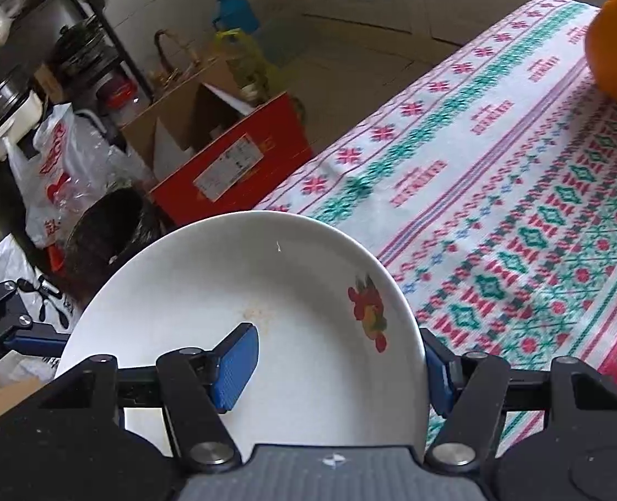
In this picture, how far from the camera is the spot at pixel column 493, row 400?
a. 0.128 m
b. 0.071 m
b.
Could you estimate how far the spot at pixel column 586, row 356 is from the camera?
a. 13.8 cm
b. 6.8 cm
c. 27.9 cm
a.
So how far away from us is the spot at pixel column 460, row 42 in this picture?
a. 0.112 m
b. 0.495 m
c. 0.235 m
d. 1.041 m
d.
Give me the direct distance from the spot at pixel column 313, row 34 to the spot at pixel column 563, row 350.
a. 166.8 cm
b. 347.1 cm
a.
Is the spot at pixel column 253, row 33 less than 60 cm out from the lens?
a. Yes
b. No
b.
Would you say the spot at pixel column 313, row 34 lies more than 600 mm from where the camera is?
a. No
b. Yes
b.
